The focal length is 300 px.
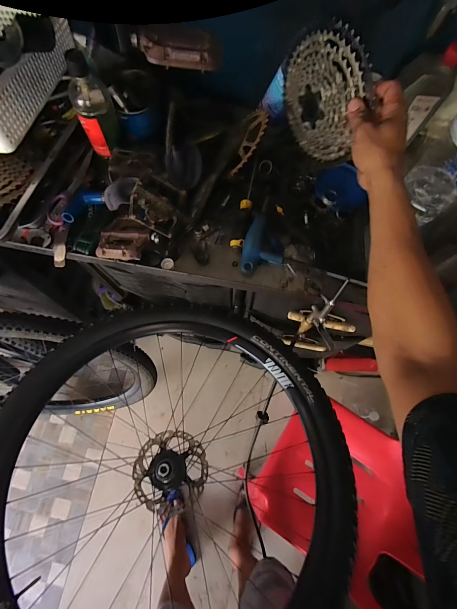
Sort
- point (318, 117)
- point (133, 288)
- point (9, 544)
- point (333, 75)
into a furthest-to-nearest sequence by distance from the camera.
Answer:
point (9, 544), point (133, 288), point (318, 117), point (333, 75)

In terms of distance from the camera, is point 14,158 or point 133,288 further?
point 133,288

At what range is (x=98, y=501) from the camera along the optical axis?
1.193m

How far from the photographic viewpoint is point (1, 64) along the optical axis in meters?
0.426

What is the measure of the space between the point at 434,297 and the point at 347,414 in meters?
0.646

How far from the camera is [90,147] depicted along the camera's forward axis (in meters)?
0.595

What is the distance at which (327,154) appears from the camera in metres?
0.526

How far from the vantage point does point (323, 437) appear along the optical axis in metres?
0.627

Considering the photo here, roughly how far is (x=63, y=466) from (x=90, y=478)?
12.6 cm

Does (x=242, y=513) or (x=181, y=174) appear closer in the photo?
(x=181, y=174)

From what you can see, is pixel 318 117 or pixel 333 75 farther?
pixel 318 117

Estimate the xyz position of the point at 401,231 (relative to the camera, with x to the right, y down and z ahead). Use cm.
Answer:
(21.3, -9.0, 37.2)

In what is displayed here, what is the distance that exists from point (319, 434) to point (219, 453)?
730 mm

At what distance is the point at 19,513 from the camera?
1.152m

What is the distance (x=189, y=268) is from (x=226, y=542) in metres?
1.137

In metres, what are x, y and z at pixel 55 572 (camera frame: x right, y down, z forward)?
(-0.640, 0.988, 1.116)

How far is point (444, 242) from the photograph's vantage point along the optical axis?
0.433 metres

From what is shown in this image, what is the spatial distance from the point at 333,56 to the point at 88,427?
1.412m

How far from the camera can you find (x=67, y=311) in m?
1.135

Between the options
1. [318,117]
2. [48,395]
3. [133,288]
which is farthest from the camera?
[133,288]

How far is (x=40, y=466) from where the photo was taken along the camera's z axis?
1214 millimetres

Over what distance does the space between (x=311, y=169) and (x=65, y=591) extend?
5.205 feet

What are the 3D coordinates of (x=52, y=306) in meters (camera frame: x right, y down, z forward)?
(-0.627, 0.006, 1.077)
